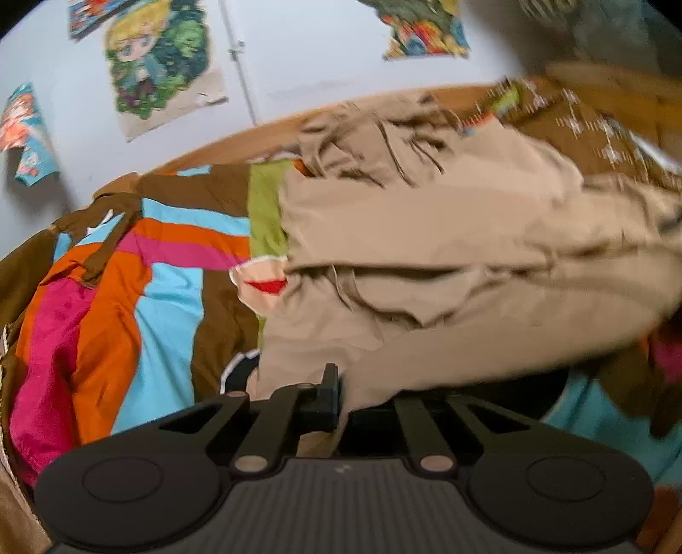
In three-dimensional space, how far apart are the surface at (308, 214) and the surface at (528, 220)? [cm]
The surface at (308, 214) and the surface at (528, 220) sit about 29.8 centimetres from each other.
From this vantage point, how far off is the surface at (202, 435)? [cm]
From where the picture was taken, the surface at (202, 435) is about 6.7 centimetres away.
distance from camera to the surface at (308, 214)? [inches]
The surface at (308, 214) is at a depth of 17.0 inches.
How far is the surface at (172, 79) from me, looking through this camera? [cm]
Seen from the camera, the surface at (172, 79) lies at a depth of 49.4 centimetres.
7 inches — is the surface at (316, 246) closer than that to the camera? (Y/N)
N.
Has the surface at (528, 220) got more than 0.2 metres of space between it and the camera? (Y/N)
Y.
